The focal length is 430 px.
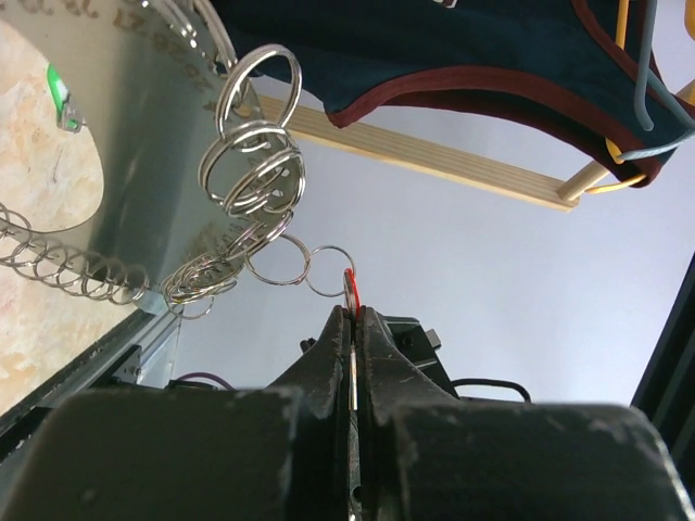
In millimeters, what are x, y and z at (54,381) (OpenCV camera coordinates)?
(-296, 120, 416)

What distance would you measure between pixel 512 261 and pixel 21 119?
0.74 metres

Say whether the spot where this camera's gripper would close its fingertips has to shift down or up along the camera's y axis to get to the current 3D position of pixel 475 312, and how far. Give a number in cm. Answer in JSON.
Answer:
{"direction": "down", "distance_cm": 7.8}

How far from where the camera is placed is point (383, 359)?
0.311ft

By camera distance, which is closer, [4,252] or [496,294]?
[4,252]

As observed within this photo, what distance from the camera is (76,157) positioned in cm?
32.7

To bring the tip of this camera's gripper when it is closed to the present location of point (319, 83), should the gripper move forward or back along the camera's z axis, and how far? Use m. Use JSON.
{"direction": "forward", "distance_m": 0.155}

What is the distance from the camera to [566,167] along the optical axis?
773mm

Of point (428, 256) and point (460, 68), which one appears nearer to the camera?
point (460, 68)

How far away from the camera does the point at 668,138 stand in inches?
12.56

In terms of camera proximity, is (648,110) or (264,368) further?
(264,368)

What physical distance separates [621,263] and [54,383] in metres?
0.91

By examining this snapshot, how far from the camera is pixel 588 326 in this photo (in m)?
0.83

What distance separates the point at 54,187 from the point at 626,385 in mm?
1016

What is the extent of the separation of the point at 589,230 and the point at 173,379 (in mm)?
840

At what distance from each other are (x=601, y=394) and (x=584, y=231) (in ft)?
1.15

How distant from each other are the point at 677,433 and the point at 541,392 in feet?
3.44

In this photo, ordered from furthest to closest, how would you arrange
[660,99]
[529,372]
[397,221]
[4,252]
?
[529,372], [397,221], [660,99], [4,252]

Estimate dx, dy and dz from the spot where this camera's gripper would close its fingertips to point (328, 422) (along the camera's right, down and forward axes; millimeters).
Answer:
(-3, -3, -106)

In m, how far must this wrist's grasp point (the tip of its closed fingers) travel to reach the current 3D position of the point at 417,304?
0.67

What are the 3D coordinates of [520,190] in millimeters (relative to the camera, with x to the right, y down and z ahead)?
(254, -107, 641)

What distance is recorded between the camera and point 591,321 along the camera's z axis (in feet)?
2.73

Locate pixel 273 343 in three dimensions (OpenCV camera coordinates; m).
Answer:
(-0.153, 0.158, 0.812)

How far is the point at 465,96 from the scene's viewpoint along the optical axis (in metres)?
0.34

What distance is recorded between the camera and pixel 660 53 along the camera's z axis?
2.315 ft

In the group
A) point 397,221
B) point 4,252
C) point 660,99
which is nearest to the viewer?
point 4,252

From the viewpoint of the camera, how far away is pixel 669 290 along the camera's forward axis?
83.0cm
